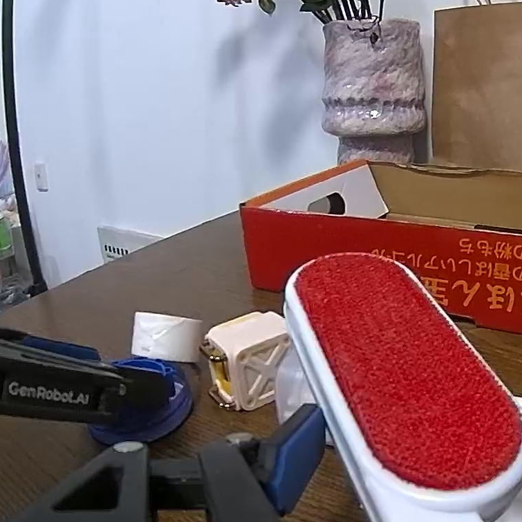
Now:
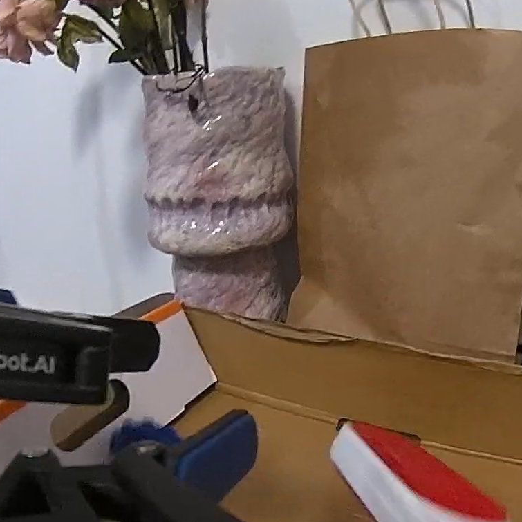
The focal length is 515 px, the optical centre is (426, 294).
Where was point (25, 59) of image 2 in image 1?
[236, 3]
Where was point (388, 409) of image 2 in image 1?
[507, 213]
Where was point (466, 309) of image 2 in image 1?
out of view
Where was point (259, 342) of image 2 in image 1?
[422, 179]
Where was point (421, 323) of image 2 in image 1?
[521, 170]
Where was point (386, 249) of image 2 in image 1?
[498, 127]
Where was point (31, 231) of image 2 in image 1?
[156, 160]
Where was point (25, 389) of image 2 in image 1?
on the gripper
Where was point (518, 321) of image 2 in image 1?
out of view
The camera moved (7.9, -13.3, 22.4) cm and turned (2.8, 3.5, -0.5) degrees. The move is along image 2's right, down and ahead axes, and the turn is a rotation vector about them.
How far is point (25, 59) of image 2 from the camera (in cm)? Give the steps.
In image 1: (236, 3)
Lens distortion: too large to triangulate
Estimated depth ≈ 29.7 cm
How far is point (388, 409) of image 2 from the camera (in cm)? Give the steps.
In image 1: (507, 213)
Lens distortion: small
With the camera's turn undone = (507, 213) rotated by (-2.8, -3.5, 0.5) degrees = (475, 240)
Shift in y = 240 - 409 = -169 px
Pixels from centre = 240 - 294 = -54 px
Depth = (focal length × move down - pixels from centre × move ahead) / shift = (515 × (-13.3) - (-54) × 22.4) / (-169) = (-6849.5 - (-1209.6)) / (-169) = -5639.9 / (-169) = 33.4 cm
